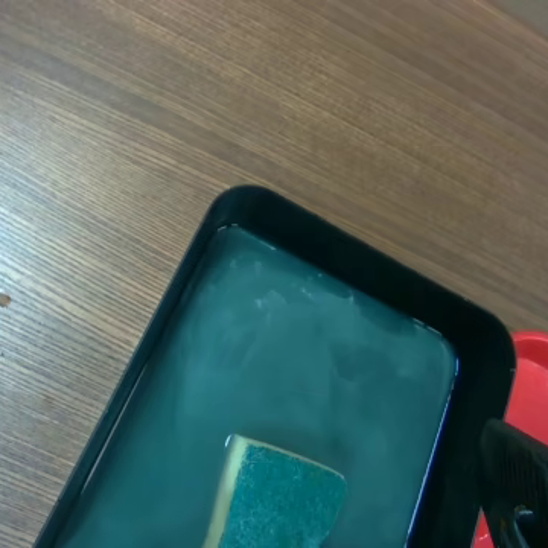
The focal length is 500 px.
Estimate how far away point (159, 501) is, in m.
0.24
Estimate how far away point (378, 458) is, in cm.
27.4
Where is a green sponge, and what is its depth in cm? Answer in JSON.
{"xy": [282, 492], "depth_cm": 23.0}
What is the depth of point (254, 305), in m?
0.28
